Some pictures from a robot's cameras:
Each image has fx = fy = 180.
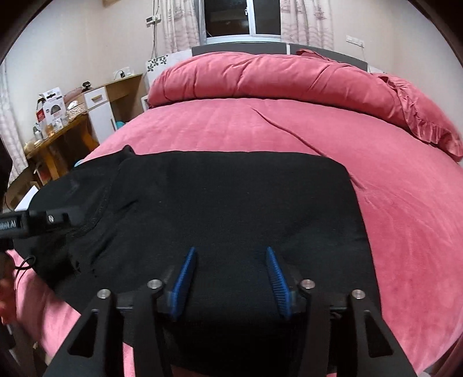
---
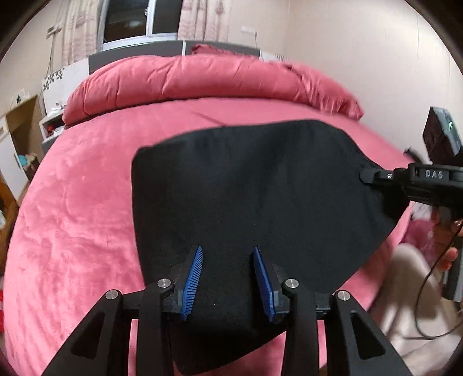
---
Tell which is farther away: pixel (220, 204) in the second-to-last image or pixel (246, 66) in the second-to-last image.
Pixel (246, 66) in the second-to-last image.

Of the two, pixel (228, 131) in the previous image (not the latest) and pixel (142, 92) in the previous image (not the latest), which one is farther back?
Pixel (142, 92) in the previous image (not the latest).

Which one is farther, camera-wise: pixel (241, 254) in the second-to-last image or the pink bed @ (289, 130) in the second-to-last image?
The pink bed @ (289, 130) in the second-to-last image.

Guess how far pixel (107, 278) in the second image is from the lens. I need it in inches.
5.6 inches.

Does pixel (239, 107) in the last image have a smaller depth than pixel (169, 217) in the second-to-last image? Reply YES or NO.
NO.

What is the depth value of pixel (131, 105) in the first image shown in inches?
70.1 inches.

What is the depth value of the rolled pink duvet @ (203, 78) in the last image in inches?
21.6 inches.

